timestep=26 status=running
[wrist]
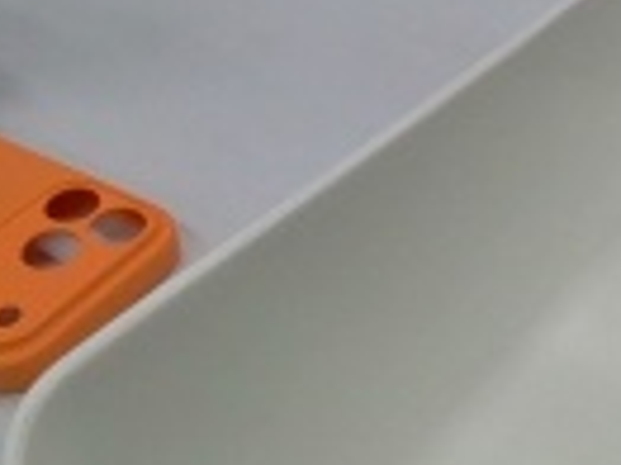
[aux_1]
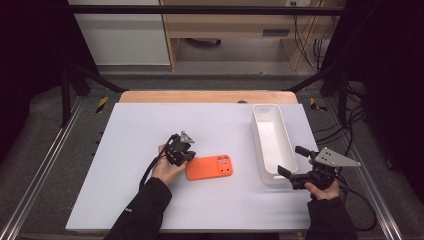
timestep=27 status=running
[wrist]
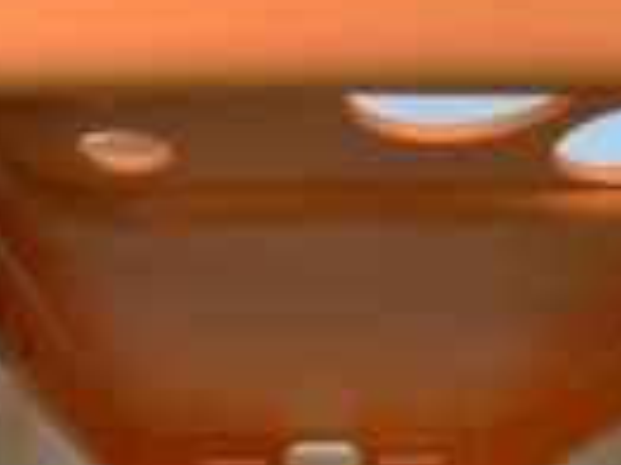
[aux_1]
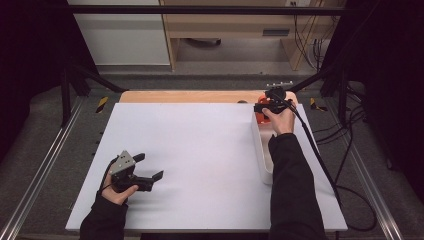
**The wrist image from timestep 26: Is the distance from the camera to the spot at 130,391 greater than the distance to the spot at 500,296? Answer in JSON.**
{"estimate": false}

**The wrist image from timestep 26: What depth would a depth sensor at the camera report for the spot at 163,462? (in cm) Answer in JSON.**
{"estimate_cm": 16.8}

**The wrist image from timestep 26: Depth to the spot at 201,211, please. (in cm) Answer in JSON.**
{"estimate_cm": 32.4}

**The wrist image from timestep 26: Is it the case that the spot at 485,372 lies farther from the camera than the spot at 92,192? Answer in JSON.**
{"estimate": false}

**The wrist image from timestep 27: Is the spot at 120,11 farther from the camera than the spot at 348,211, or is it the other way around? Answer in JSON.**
{"estimate": "spot at 348,211"}

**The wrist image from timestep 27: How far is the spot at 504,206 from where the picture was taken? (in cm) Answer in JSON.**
{"estimate_cm": 7.5}

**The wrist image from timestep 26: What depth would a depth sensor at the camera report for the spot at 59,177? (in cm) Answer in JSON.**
{"estimate_cm": 32.0}

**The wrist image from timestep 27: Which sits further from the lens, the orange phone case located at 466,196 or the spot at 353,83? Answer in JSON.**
{"estimate": "orange phone case located at 466,196"}

